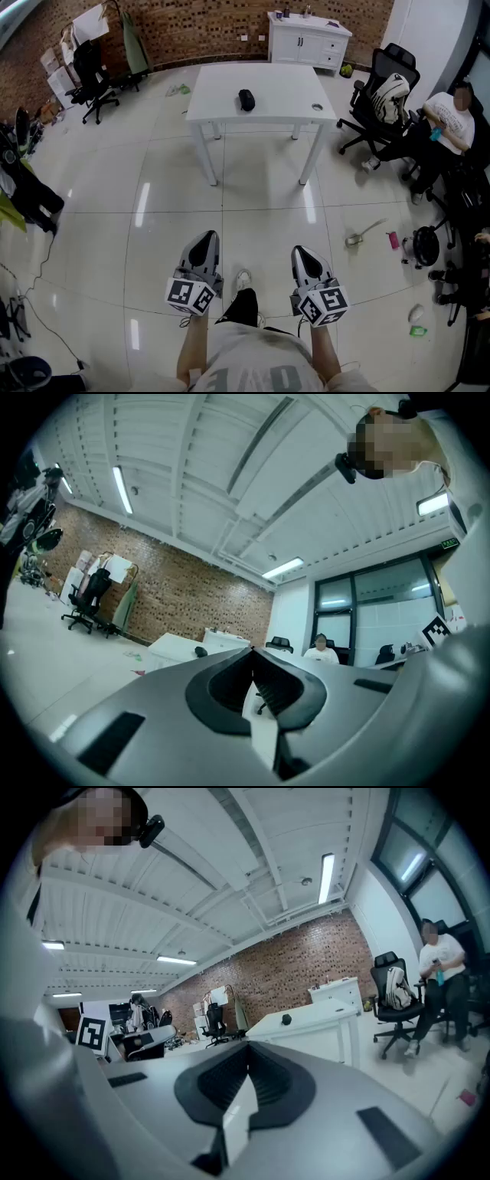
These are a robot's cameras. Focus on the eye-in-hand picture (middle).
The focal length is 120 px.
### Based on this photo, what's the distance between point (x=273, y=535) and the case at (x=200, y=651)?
around 226.5 cm

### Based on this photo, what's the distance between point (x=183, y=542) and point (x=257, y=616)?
around 285.2 cm

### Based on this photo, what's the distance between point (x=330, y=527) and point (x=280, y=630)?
around 261.0 cm

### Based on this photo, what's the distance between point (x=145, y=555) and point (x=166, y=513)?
around 108.8 cm

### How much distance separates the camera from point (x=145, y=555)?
around 213.0 cm

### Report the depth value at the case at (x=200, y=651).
around 69.0 cm

